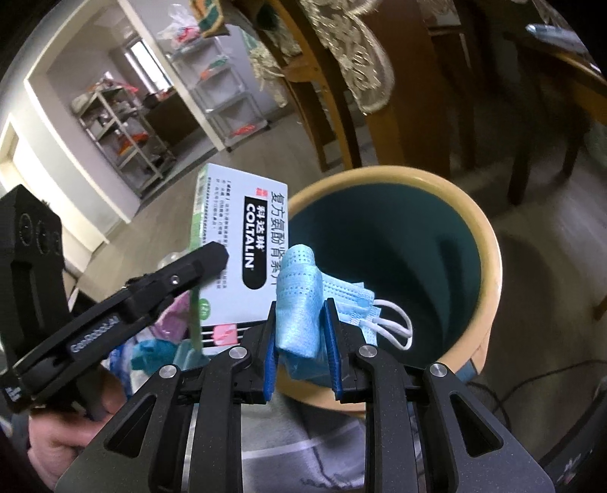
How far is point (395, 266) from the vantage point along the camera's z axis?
0.36 metres

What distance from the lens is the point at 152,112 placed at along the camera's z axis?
2.41 metres

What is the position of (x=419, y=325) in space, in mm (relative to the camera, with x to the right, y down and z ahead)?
(197, 128, 351)

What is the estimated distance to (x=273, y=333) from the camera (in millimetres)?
94

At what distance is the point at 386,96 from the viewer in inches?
8.80

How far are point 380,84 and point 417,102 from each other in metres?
0.06

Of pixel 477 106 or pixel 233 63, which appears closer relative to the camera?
pixel 477 106

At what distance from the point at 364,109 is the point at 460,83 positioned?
356 mm

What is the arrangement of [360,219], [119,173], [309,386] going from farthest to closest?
[119,173] → [360,219] → [309,386]

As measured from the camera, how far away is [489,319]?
0.386ft

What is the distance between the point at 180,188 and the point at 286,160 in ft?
3.08

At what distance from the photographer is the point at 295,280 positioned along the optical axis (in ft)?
0.34

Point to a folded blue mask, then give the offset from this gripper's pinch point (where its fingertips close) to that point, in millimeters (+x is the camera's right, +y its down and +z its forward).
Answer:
(300, 300), offset (-3, -16, -32)

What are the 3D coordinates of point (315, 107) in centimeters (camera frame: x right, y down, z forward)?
(4.1, -50.6, 71.4)

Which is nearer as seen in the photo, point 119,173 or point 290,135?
point 290,135

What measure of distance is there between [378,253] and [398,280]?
71 mm

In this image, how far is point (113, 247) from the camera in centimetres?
156.1

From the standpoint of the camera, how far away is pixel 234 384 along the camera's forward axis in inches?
2.59
